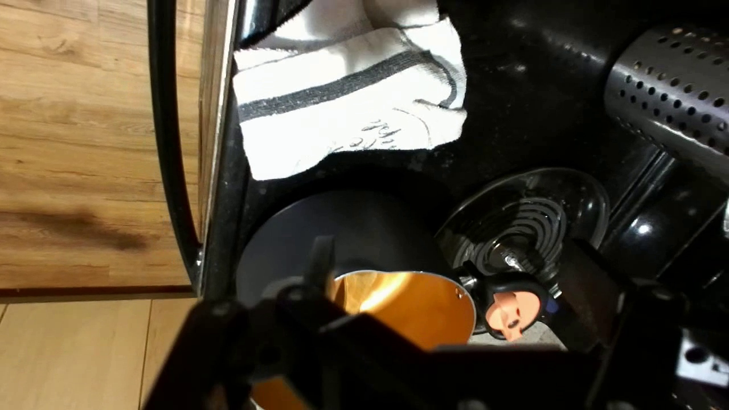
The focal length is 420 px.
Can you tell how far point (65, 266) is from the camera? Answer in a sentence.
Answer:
It's 1.5 meters away.
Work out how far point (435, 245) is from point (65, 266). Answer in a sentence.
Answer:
I get 1.6 meters.
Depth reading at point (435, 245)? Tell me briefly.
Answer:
Looks like 0.4 meters.
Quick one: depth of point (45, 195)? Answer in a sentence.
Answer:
I'd say 1.3 meters.
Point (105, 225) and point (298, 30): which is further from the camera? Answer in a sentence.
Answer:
I think point (105, 225).
